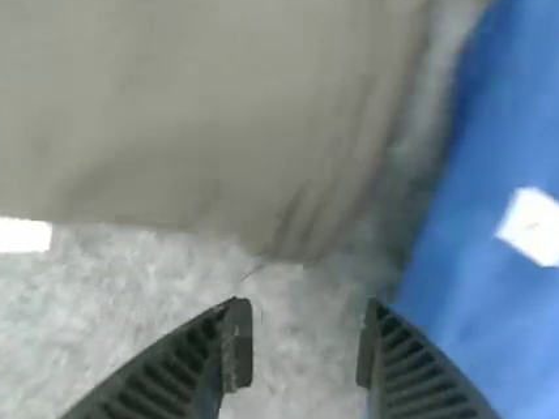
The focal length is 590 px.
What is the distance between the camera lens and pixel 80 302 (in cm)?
16.5

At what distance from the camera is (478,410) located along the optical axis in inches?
3.73

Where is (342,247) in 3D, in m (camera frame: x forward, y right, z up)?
(0.177, 0.019, -0.011)

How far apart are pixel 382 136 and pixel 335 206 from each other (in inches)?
0.97

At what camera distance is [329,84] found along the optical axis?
0.551ft

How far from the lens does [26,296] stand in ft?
0.530

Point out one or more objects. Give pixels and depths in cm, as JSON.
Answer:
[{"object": "olive shirt", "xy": [126, 64], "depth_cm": 15.6}]

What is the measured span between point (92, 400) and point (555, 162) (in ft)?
0.382

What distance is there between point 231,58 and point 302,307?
0.075m

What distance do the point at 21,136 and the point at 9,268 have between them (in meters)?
0.036

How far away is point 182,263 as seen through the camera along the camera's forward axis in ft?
0.552

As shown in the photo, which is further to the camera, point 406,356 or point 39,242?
point 39,242

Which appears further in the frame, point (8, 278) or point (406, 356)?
point (8, 278)

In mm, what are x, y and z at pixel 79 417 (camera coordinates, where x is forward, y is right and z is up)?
(92, -31, -32)

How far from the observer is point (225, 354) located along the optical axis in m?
0.121

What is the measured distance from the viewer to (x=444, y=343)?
0.151 metres

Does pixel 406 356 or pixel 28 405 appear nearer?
pixel 406 356

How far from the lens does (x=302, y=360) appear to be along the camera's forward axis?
0.181 m
